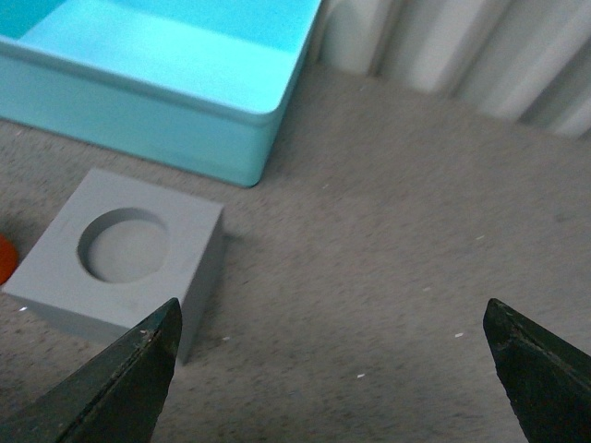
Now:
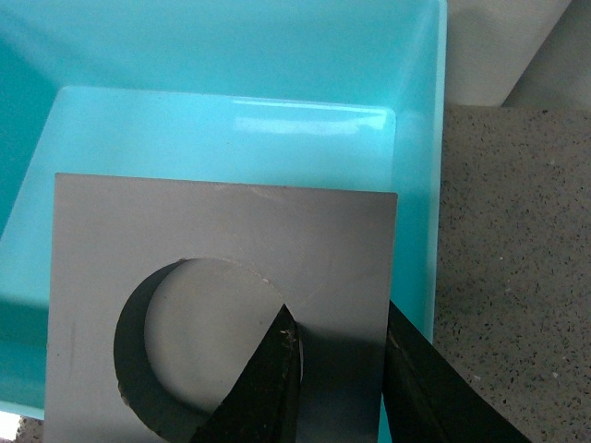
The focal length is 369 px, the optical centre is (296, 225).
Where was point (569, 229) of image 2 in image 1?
[389, 131]
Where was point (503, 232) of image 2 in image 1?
[353, 125]
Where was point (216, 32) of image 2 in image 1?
out of view
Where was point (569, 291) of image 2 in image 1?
[384, 156]
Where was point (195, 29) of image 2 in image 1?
out of view
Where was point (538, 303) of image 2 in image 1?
[366, 158]
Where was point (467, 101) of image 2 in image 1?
[345, 70]
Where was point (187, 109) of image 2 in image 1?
[171, 27]
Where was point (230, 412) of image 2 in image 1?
on the gripper
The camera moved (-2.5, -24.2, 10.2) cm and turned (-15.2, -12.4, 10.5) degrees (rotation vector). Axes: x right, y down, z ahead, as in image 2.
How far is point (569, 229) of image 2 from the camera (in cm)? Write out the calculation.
Match in image 1: (389, 131)
Lens distortion: small
Without the rotation = (389, 131) rotated by (15.2, 12.4, -10.5) degrees = (465, -25)
Shift in y = -25 - 229 = -254 px
Pixels from centre = -25 - 225 = -250 px
Depth = (focal length × move down - pixels from centre × move ahead) / shift = (369 × (-24.2) - (-250) × 10.2) / (-254) = (-8929.8 - (-2550)) / (-254) = -6379.8 / (-254) = 25.1 cm
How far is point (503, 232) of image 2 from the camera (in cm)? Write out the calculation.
Match in image 1: (353, 125)
Lens distortion: small
Without the rotation = (353, 125) rotated by (15.2, 12.4, -10.5) degrees = (419, -20)
Shift in y = -20 - 232 = -252 px
Pixels from centre = -20 - 225 = -245 px
Depth = (focal length × move down - pixels from centre × move ahead) / shift = (369 × (-24.2) - (-245) × 10.2) / (-252) = (-8929.8 - (-2499)) / (-252) = -6430.8 / (-252) = 25.5 cm
